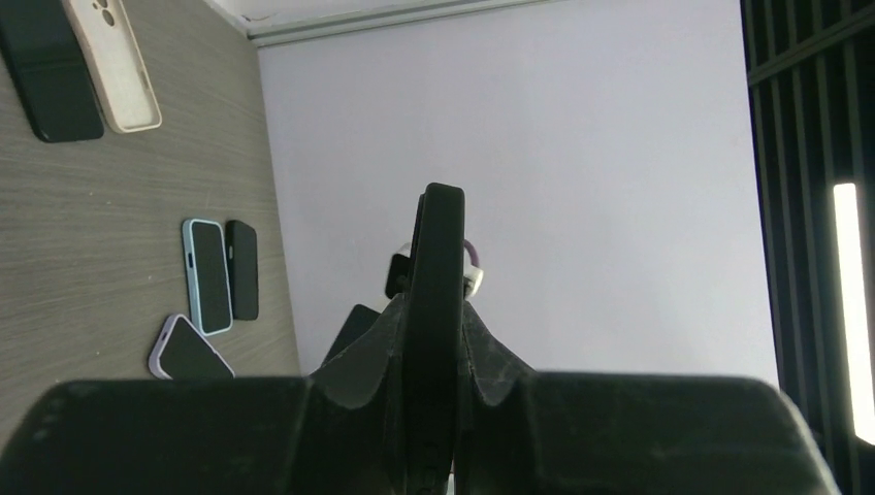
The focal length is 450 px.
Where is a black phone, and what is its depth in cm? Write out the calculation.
Position in the image: (241, 237)
Edge pixels: (240, 220), (244, 319)
Span in pixels = sqrt((244 - 240)^2 + (319 - 220)^2) = 99 px
Real span ≈ 15.1 cm
Distance from the camera = focal length * real span / span in pixels = 450 * 15.1 / 99 = 68.6 cm
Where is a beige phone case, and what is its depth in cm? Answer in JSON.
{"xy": [110, 76], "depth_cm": 46.8}
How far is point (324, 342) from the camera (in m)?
0.900
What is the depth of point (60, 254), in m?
0.389
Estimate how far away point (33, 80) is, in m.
0.379
